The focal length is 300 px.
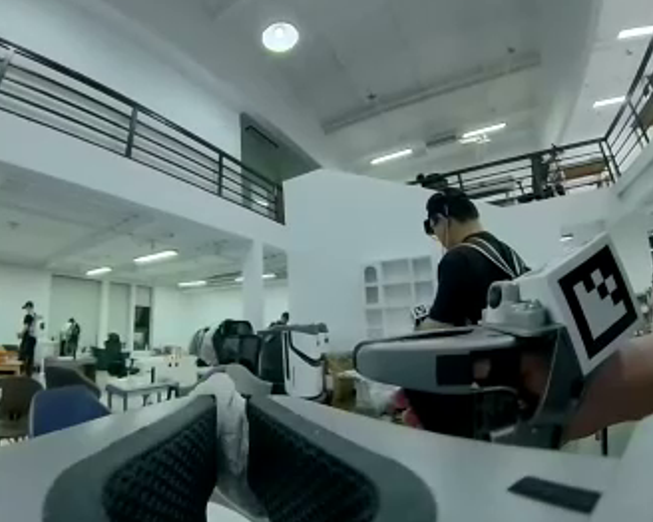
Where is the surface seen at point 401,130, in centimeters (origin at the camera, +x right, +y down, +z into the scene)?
(236.2, -382.4, 886.5)

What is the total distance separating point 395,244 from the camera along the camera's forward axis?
188.33 inches

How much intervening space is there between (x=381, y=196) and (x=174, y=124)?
3.440 meters

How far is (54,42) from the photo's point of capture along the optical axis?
2.045 meters

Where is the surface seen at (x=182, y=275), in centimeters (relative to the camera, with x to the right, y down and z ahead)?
(-364.3, 41.6, 706.9)

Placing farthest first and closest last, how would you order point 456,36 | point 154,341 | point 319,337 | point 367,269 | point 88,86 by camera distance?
point 154,341 → point 456,36 → point 367,269 → point 319,337 → point 88,86

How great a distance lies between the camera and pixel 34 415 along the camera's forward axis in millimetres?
788

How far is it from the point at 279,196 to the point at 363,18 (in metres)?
4.014

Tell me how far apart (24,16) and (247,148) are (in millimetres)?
5544

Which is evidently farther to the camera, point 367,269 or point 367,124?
point 367,124

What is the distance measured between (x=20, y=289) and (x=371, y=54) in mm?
9759

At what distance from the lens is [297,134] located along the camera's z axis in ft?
22.994

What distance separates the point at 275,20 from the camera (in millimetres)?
4829

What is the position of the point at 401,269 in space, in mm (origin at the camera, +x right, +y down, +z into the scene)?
(1117, 135, 4663)

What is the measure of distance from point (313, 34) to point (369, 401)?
6.558 m

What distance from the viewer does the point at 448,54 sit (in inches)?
244.38

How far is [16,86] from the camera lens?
1.693m

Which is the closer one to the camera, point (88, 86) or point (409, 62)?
point (88, 86)

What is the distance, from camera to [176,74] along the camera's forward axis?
396.8cm

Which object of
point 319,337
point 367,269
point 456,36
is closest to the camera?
point 319,337

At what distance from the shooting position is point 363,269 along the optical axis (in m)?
4.920

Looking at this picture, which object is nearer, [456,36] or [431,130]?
[456,36]

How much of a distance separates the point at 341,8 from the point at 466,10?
2588 millimetres
